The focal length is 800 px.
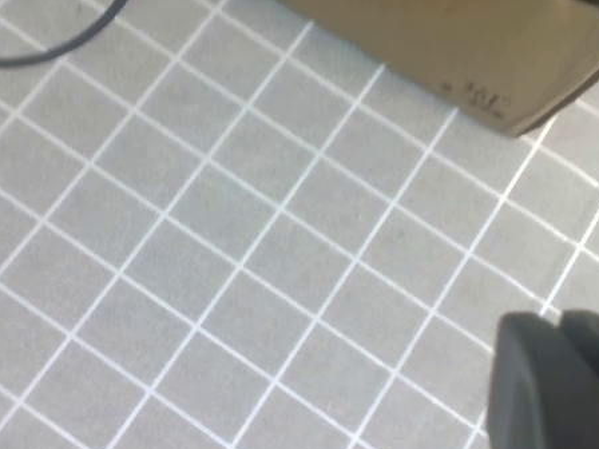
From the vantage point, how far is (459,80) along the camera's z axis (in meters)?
0.44

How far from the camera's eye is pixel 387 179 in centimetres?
44.7

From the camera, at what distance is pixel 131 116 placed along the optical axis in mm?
428

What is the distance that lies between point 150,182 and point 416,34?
0.16 metres

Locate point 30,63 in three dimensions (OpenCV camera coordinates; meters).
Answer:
(-0.145, -0.087, 0.425)

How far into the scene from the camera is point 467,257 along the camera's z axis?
1.450ft

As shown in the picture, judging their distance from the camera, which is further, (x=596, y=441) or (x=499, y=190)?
(x=499, y=190)

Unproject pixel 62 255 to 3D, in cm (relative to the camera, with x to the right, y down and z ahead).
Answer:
(-12.0, 1.6, 40.0)

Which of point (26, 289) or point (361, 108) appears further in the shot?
point (361, 108)

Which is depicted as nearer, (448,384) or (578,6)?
(578,6)

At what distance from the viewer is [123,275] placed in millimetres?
403

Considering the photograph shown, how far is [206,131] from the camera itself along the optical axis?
0.43 m

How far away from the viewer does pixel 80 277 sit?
39.9cm

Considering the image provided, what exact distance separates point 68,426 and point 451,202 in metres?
0.23

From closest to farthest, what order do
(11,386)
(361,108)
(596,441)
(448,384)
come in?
(596,441)
(11,386)
(448,384)
(361,108)

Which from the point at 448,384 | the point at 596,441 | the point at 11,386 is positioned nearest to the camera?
the point at 596,441

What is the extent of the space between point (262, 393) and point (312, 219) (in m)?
0.10

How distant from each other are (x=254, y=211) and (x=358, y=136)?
0.07 m

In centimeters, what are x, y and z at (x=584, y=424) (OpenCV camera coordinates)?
(3.1, 2.2, 9.2)

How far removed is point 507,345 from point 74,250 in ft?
1.05

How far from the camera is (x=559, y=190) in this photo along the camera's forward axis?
18.26 inches

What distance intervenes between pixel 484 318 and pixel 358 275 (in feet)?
0.23

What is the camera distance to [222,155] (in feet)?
1.42
